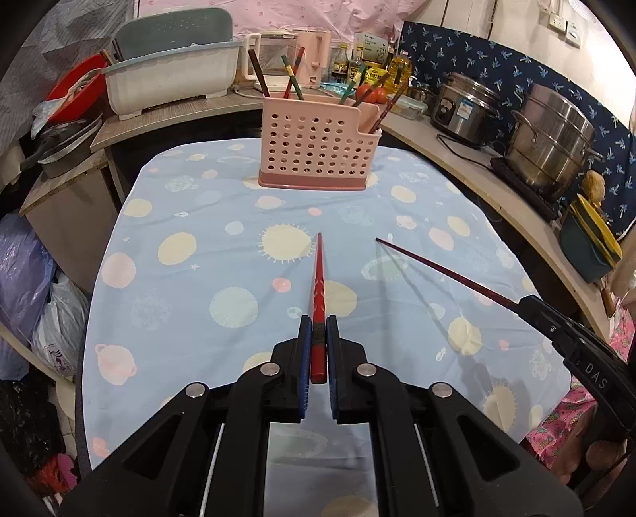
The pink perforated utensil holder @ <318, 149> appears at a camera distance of 0.34 m.
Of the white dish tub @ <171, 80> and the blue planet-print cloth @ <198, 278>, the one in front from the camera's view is the blue planet-print cloth.
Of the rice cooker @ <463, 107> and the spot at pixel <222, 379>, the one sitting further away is the rice cooker @ <463, 107>.
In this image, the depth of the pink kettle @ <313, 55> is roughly 0.65 m.
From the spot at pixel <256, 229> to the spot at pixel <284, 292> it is 0.10 m.
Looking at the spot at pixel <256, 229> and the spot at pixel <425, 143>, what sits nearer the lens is the spot at pixel <256, 229>.
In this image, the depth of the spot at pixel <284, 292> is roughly 0.25 m.
